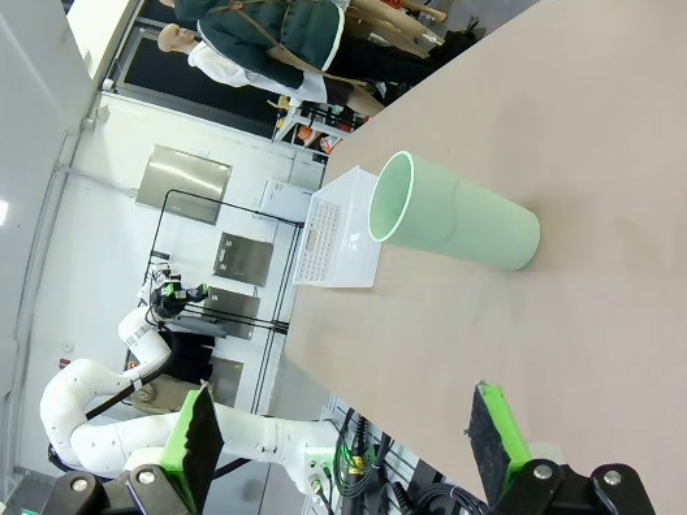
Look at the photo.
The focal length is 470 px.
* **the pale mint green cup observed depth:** 39.4cm.
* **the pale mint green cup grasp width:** 7.1cm.
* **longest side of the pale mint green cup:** 17.1cm.
